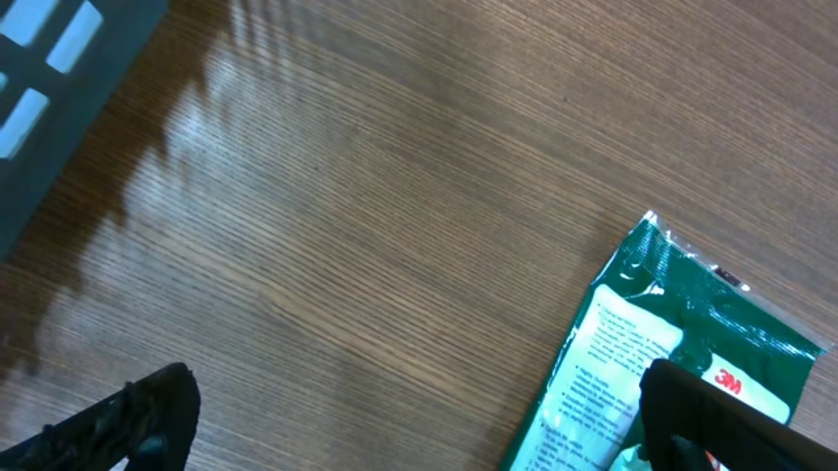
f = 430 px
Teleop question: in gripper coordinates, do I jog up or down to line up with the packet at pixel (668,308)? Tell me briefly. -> You'd move down.
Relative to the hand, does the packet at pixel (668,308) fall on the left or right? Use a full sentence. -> To grasp the packet at pixel (668,308), the jaws have to slide right.
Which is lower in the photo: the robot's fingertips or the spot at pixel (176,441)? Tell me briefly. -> In the photo, the spot at pixel (176,441) appears lower than the robot's fingertips.
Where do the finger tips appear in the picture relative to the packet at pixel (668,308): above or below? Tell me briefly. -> In the picture, the finger tips are below the packet at pixel (668,308).
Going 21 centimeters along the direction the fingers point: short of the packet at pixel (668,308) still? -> Nope
